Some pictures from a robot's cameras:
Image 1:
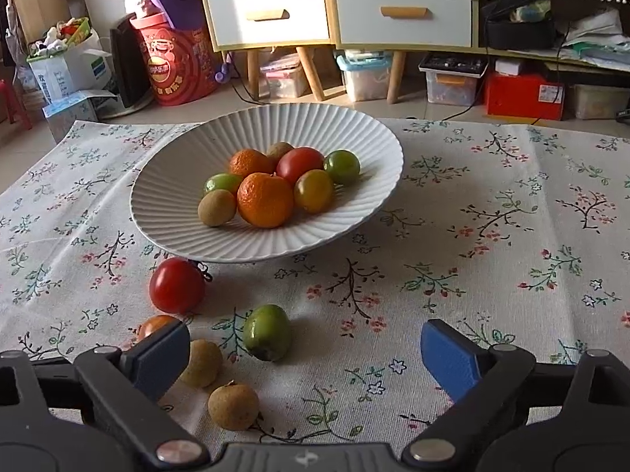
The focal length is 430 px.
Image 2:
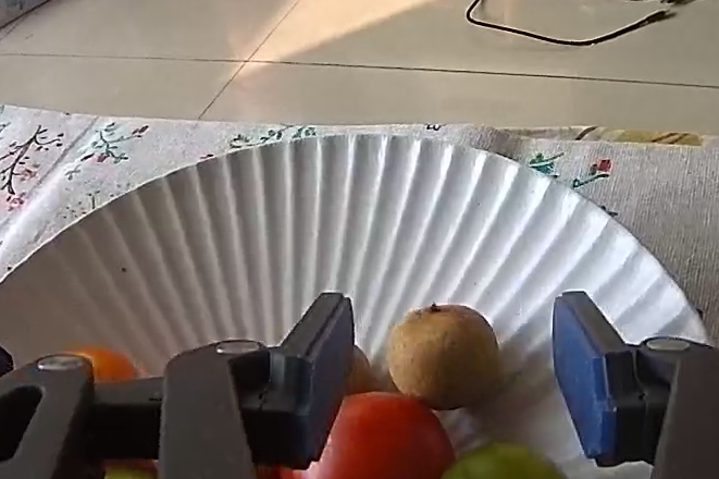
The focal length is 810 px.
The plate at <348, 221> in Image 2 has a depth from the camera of 21.7 centimetres.
